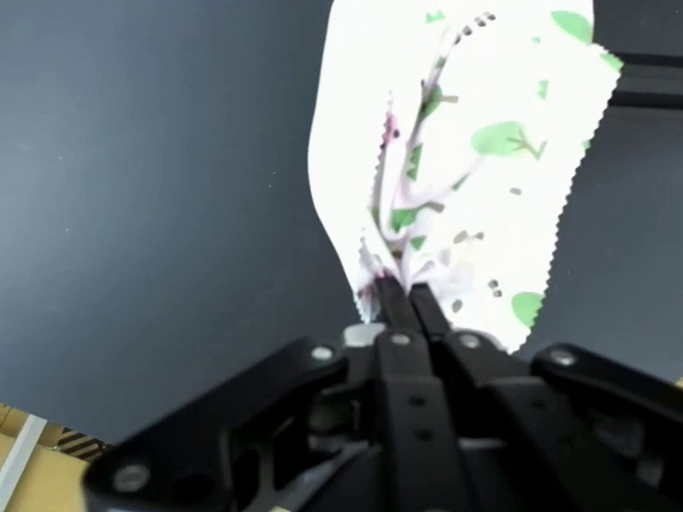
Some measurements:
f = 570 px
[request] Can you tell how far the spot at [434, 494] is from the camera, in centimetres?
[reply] approximately 7.5 cm
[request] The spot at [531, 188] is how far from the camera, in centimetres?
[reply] approximately 17.2 cm
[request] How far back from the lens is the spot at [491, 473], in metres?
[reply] approximately 0.092 m
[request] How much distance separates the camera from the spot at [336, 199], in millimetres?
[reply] approximately 168 mm
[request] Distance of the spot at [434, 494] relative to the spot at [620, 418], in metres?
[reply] approximately 0.056 m
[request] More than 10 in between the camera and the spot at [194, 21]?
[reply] yes
